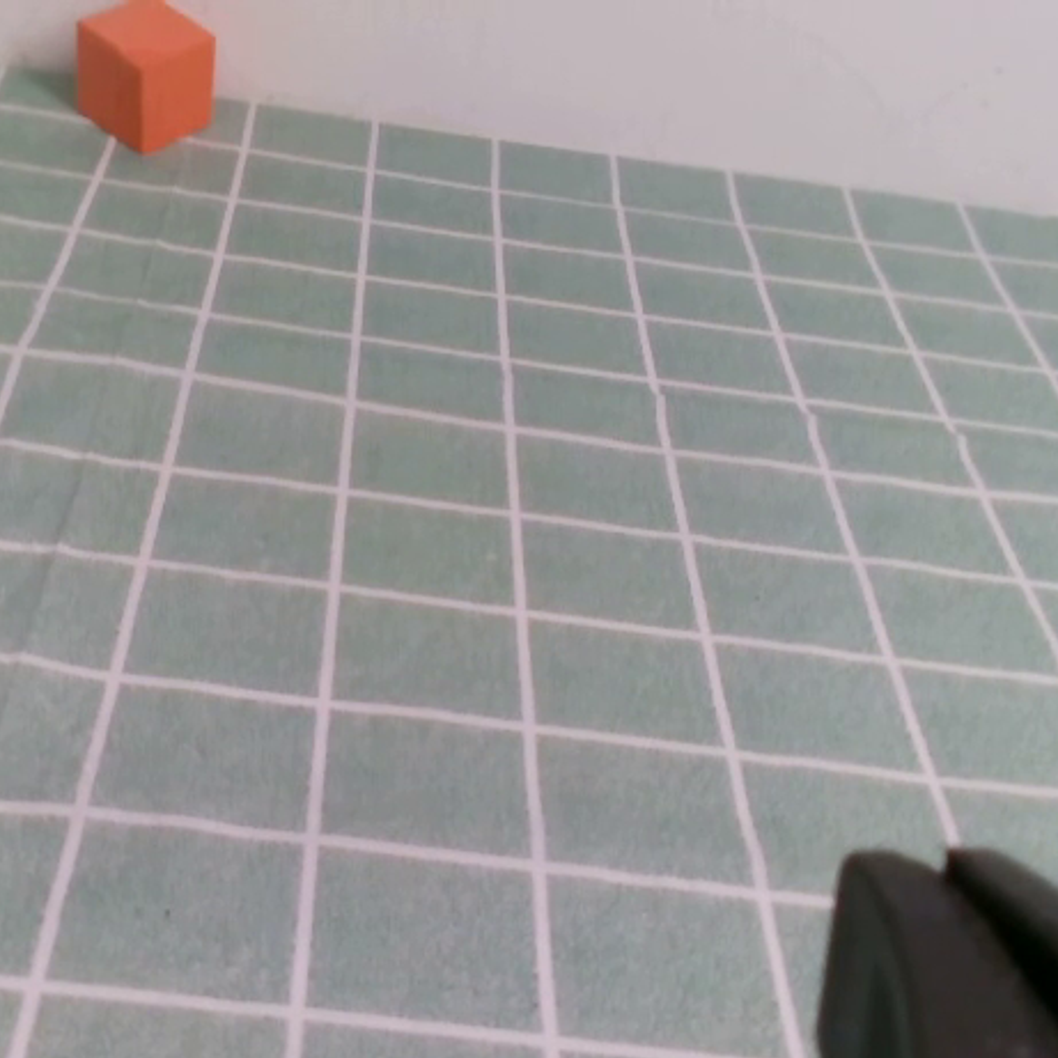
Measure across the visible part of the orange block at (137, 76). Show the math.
Actual size ≈ 5.1 cm
Opposite edges: (76, 76), (214, 76)
Size in pixels = 214 − 76 = 138 px
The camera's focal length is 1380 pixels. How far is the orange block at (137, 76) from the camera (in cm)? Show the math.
Distance from the camera = focal length × actual size / size in pixels = 1380 × 5.1 / 138 = 51.0 cm
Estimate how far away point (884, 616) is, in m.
0.383
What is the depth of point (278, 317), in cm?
44.5
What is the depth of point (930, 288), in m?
0.532
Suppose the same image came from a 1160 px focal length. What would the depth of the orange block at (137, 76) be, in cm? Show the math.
Distance from the camera = focal length × actual size / size in pixels = 1160 × 5.1 / 138 = 42.9 cm
